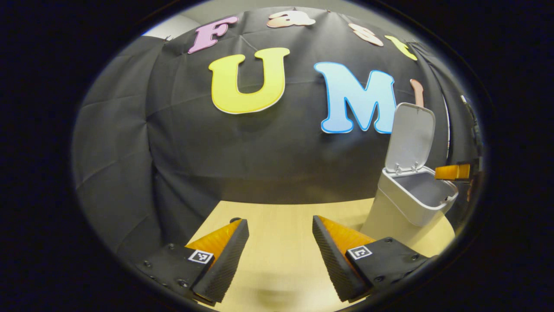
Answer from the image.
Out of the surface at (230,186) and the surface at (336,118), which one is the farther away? the surface at (230,186)
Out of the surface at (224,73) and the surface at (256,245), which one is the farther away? the surface at (224,73)
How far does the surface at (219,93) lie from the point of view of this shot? 46.6 cm
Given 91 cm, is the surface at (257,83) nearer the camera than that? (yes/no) yes
